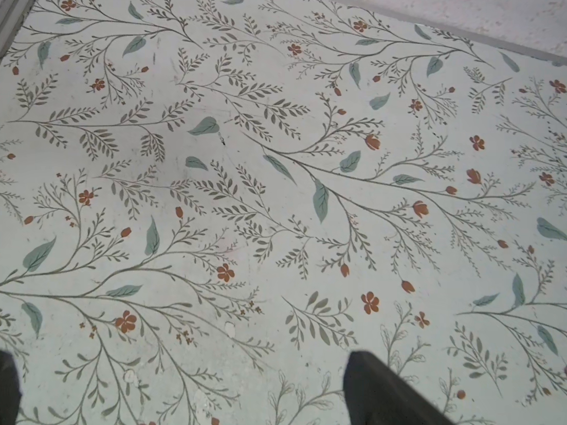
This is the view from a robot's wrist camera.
Query: I want the one farther from the camera, the point at (517, 111) or the point at (280, 109).
Result: Farther: the point at (517, 111)
Query: I want the one farther from the camera, the point at (29, 380) or the point at (370, 316).
Result: Farther: the point at (370, 316)
Query: I want the one farther from the camera, the point at (275, 134) or the point at (394, 30).
Result: Farther: the point at (394, 30)
Query: Find the real distance, not the image one, between the point at (394, 30) and the point at (275, 134).
Result: Close to 21.2cm.
Query: What is the depth value of the point at (188, 95)?
Result: Estimated at 33.6cm.
Query: How long would a straight line from the point at (370, 316) to the point at (188, 95) be?
Result: I get 25.5cm.
Query: If you stretched a string from the point at (517, 111) straight to the point at (29, 380), how long would it be?
Result: Close to 54.6cm.
